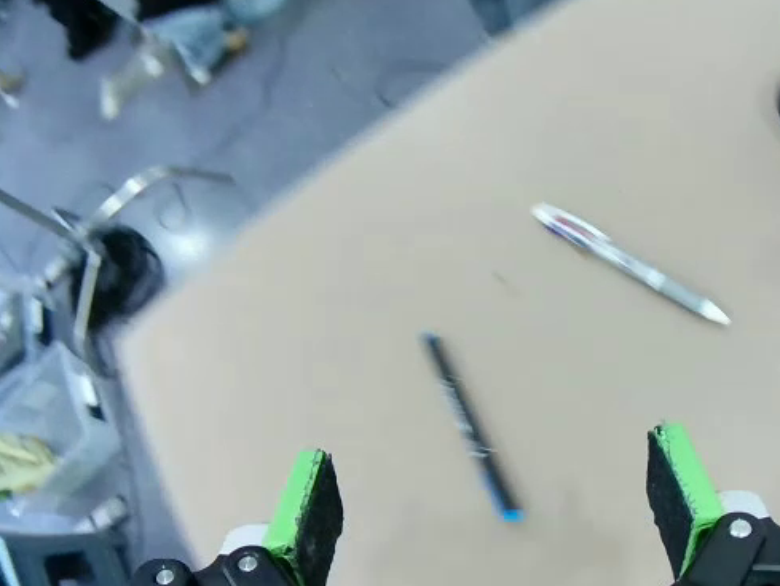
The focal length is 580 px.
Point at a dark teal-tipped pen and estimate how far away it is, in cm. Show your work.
Location: (469, 423)
Edge pixels: (426, 334), (514, 520)
Size in the image = sqrt((514 - 426)**2 + (520 - 334)**2) = 206 px
Physical size ~ 13.5 cm
Distance from the camera = focal length * physical size / size in the image = 580 * 13.5 / 206 = 38.0 cm
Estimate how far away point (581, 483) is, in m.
0.340
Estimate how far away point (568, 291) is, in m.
0.378
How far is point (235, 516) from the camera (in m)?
0.390
